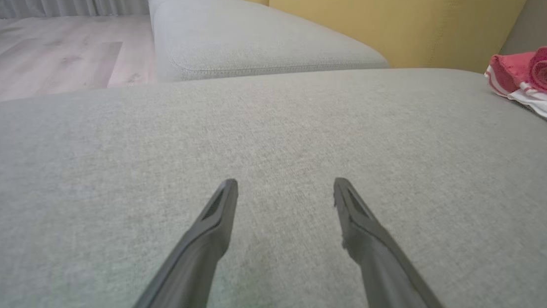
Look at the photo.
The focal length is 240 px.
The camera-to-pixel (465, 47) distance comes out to 590 mm.
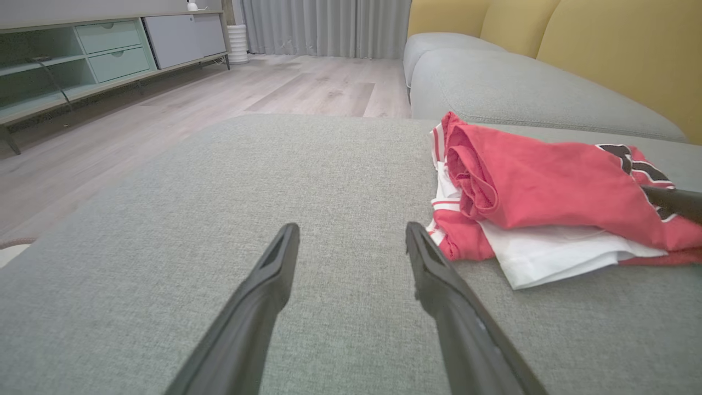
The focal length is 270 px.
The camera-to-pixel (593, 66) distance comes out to 902 mm.
